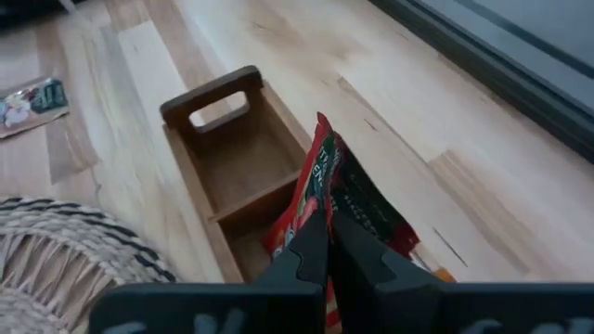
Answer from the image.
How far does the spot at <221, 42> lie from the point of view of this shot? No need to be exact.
33 cm, roughly.
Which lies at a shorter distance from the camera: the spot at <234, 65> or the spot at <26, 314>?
Looks like the spot at <26, 314>.
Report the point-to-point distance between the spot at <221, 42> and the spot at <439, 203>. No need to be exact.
roughly 27 cm
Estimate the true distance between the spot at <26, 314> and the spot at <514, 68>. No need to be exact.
They're about 40 cm apart.
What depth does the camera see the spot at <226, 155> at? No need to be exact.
Looks like 23 cm.
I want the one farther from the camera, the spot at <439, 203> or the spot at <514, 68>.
The farther one is the spot at <514, 68>.
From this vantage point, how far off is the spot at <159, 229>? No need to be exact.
The depth is 22 cm.
